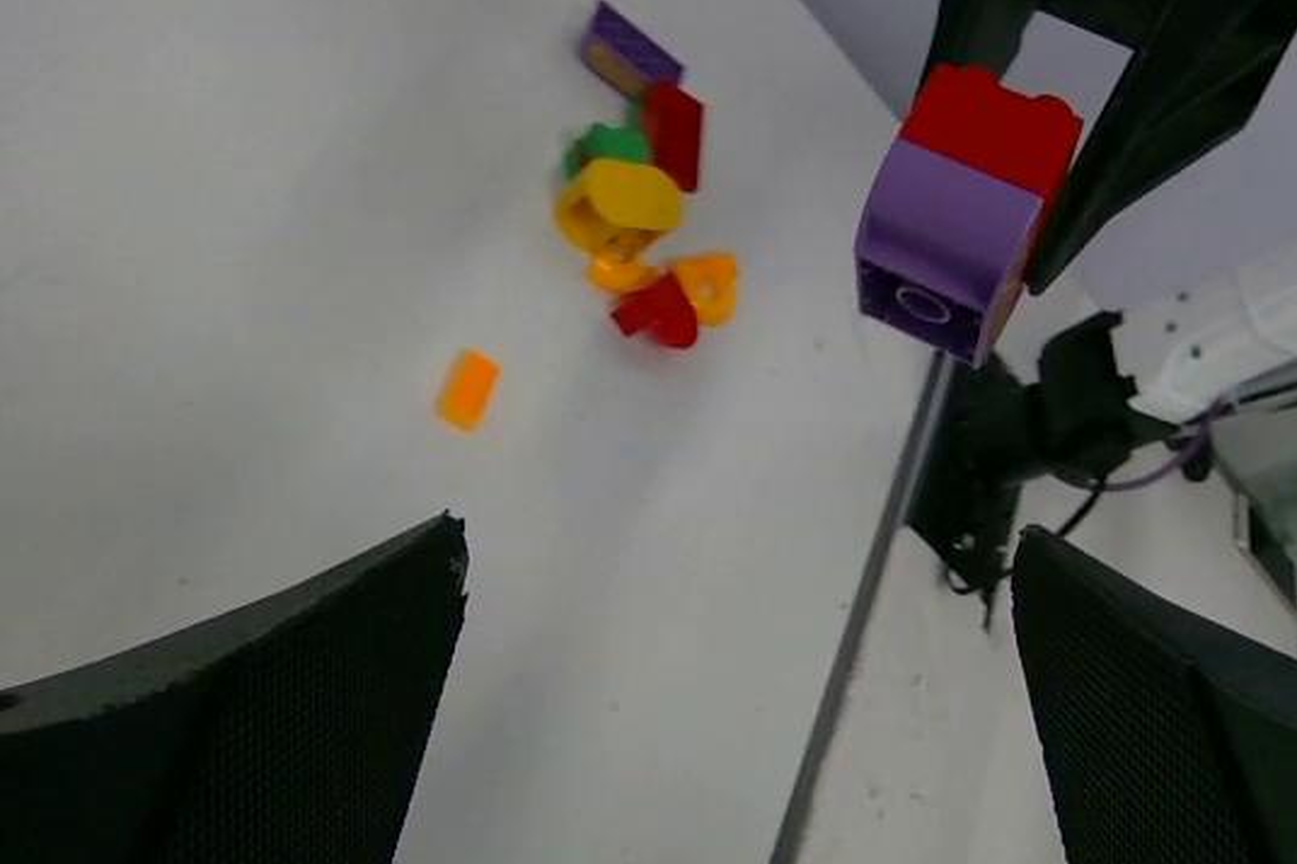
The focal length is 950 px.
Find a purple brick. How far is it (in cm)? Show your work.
Pixel: (940, 248)
Opposite edges: (863, 219), (1016, 285)
Size in the image = sqrt((1016 - 863)**2 + (285 - 219)**2) = 167 px
Physical size ~ 3.3 cm
Depth = focal length * physical size / size in the image = 950 * 3.3 / 167 = 18.8 cm
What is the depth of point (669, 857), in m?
0.41
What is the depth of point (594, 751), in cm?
40.3
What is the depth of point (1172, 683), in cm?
8.9
